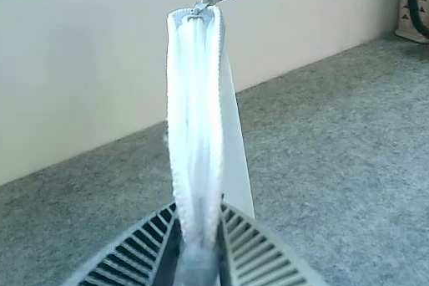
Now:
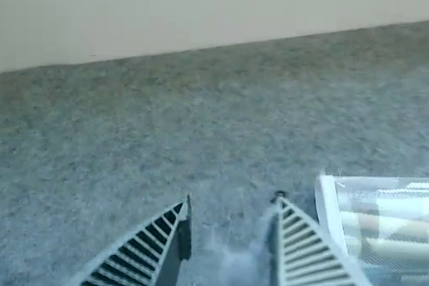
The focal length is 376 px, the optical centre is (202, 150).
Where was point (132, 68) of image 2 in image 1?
[48, 172]
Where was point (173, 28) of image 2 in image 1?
[83, 122]
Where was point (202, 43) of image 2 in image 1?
[117, 128]
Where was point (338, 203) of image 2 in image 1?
hidden
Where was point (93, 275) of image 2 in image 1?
on the gripper
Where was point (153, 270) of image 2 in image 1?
on the gripper
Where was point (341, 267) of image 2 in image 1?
on the gripper
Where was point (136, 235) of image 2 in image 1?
on the gripper
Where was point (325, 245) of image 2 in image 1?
on the gripper
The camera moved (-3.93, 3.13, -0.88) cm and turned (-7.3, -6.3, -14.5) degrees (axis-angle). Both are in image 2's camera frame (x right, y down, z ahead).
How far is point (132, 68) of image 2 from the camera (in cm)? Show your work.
In image 1: (48, 172)
Lens distortion: small
Without the rotation = (48, 172) rotated by (7.3, 6.3, 14.5) degrees = (99, 92)
Shift in x = 99 - 132 = -33 px
Pixels from centre = 99 - 202 = -103 px
Depth = (focal length · move right - pixels from centre · move ahead) / shift = (376 · (-3.93) - (-103) · (-0.88)) / (-33) = (-1477.68 - 90.64) / (-33) = -1568.32 / (-33) = 47.5 cm
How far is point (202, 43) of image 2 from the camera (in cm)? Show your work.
In image 1: (117, 128)
Lens distortion: small
Without the rotation = (117, 128) rotated by (7.3, 6.3, 14.5) degrees = (172, 65)
Shift in x = 172 - 202 = -30 px
Pixels from centre = 172 - 202 = -30 px
Depth = (focal length · move right - pixels from centre · move ahead) / shift = (376 · (-3.93) - (-30) · (-0.88)) / (-30) = (-1477.68 - 26.4) / (-30) = -1504.08 / (-30) = 50.1 cm
